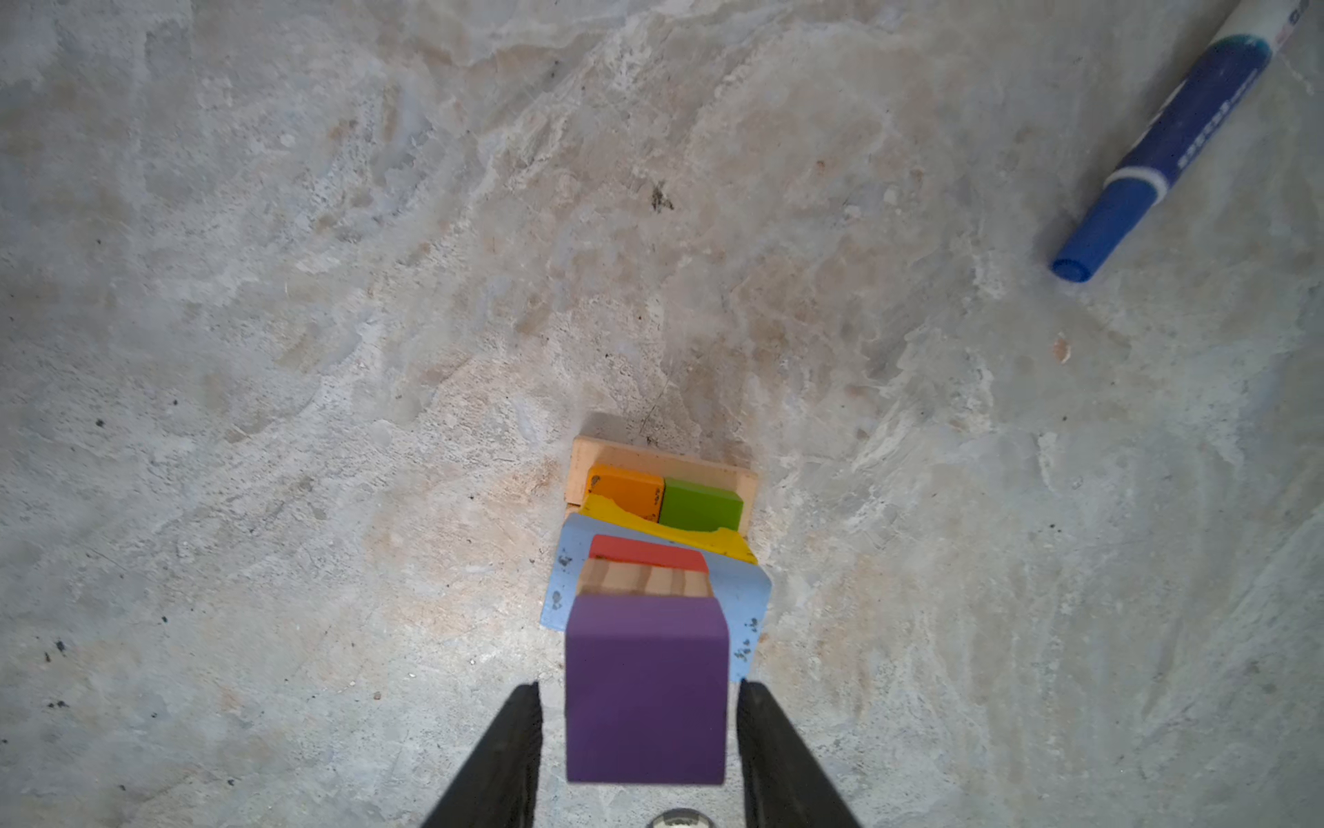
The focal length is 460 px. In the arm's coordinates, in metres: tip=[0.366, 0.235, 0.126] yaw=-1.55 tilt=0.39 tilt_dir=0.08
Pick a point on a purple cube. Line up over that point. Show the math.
Purple cube: at (647, 716)
Going straight down, the gripper lands at: (631, 712)
Gap right in the picture ≈ 0.003 m
Gap up in the picture ≈ 0.005 m
Picture right, in the arm's axes = (cos(yaw), sin(yaw)) = (cos(-1.55), sin(-1.55)) = (0.021, -1.000)
Picture up, in the arm's axes = (-sin(yaw), cos(yaw)) = (1.000, 0.021)
Move = gap right × picture right + gap up × picture up = 0.003 × (0.021, -1.000) + 0.005 × (1.000, 0.021) = (0.005, -0.003) m
New position = tip + move = (0.366, 0.235) + (0.005, -0.003) = (0.371, 0.232) m
Distance to move = √(0.005² + (-0.003)²) = 0.006 m
Lined up already (within 0.02 m)? 0.006 < 0.02, so yes
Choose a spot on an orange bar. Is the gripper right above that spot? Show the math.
Orange bar: at (625, 490)
Going straight down, the gripper lands at: (631, 712)
Gap right in the picture ≈ -0.004 m
Gap up in the picture ≈ 0.028 m
Picture right, in the arm's axes = (cos(yaw), sin(yaw)) = (cos(-1.55), sin(-1.55)) = (0.021, -1.000)
Picture up, in the arm's axes = (-sin(yaw), cos(yaw)) = (1.000, 0.021)
Move = gap right × picture right + gap up × picture up = -0.004 × (0.021, -1.000) + 0.028 × (1.000, 0.021) = (0.028, 0.005) m
New position = tip + move = (0.366, 0.235) + (0.028, 0.005) = (0.394, 0.240) m
Distance to move = √(0.028² + 0.005²) = 0.028 m
Lined up (within 0.02 m)? 0.028 ≥ 0.02, so no
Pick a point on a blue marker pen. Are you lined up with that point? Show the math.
Blue marker pen: at (1174, 143)
Going straight down, the gripper lands at: (631, 712)
Gap right in the picture ≈ 0.194 m
Gap up in the picture ≈ 0.144 m
Picture right, in the arm's axes = (cos(yaw), sin(yaw)) = (cos(-1.55), sin(-1.55)) = (0.021, -1.000)
Picture up, in the arm's axes = (-sin(yaw), cos(yaw)) = (1.000, 0.021)
Move = gap right × picture right + gap up × picture up = 0.194 × (0.021, -1.000) + 0.144 × (1.000, 0.021) = (0.148, -0.191) m
New position = tip + move = (0.366, 0.235) + (0.148, -0.191) = (0.514, 0.044) m
Distance to move = √(0.148² + (-0.191)²) = 0.242 m
Lined up (within 0.02 m)? 0.242 ≥ 0.02, so no
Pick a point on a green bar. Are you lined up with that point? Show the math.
Green bar: at (700, 504)
Going straight down, the gripper lands at: (631, 712)
Gap right in the picture ≈ 0.023 m
Gap up in the picture ≈ 0.024 m
Picture right, in the arm's axes = (cos(yaw), sin(yaw)) = (cos(-1.55), sin(-1.55)) = (0.021, -1.000)
Picture up, in the arm's axes = (-sin(yaw), cos(yaw)) = (1.000, 0.021)
Move = gap right × picture right + gap up × picture up = 0.023 × (0.021, -1.000) + 0.024 × (1.000, 0.021) = (0.024, -0.022) m
New position = tip + move = (0.366, 0.235) + (0.024, -0.022) = (0.390, 0.213) m
Distance to move = √(0.024² + (-0.022)²) = 0.033 m
Lined up (within 0.02 m)? 0.033 ≥ 0.02, so no
